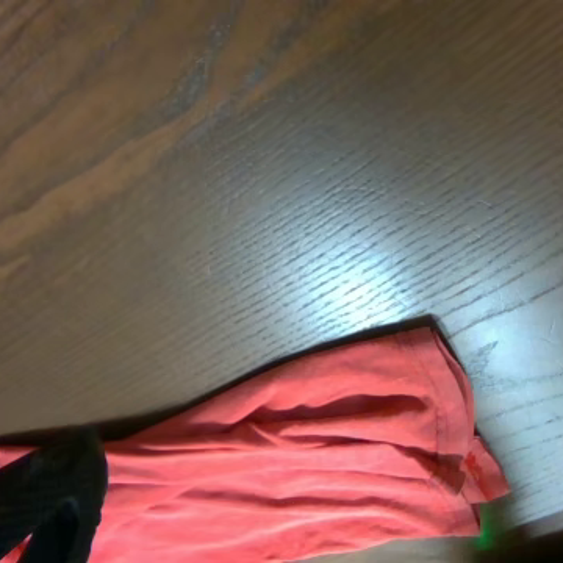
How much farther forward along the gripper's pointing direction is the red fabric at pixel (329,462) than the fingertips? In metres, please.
0.178 m.
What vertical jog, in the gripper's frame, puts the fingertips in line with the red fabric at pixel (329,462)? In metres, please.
Down: 0.173 m.
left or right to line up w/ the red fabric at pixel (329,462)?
Left.
